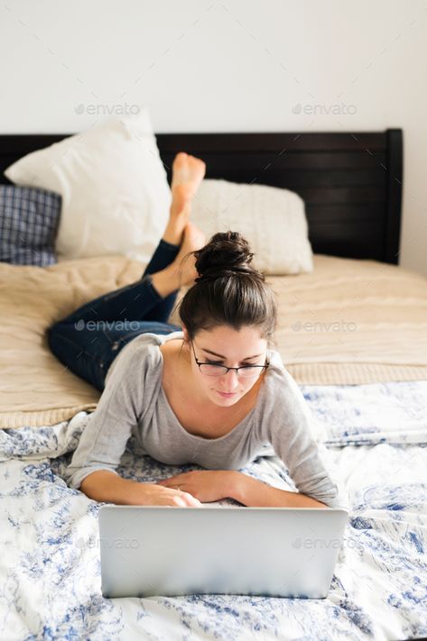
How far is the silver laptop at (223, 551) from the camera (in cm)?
108.3
